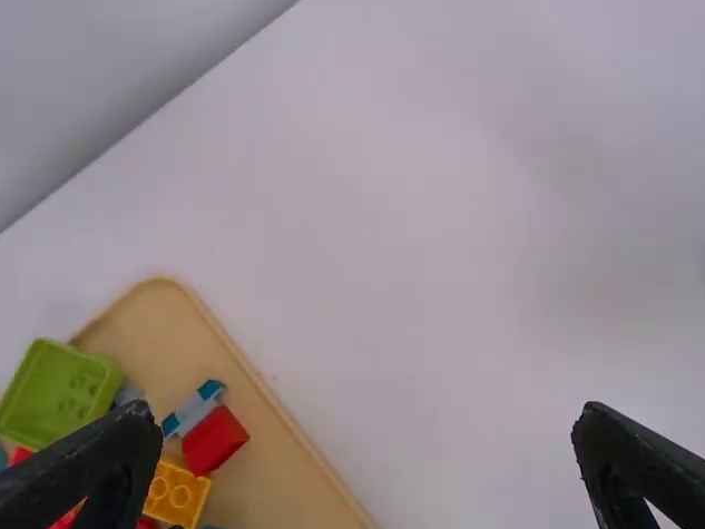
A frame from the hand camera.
What distance separates the yellow studded brick located at <176, 493> from the camera?

Maybe 28 cm.

Compute the depth of the point at <260, 243> in camera coordinates.

Estimated at 35 cm.

Estimate how far from the lens the hollow lime-green block located at <59, 391> is.

It's roughly 31 cm from the lens.

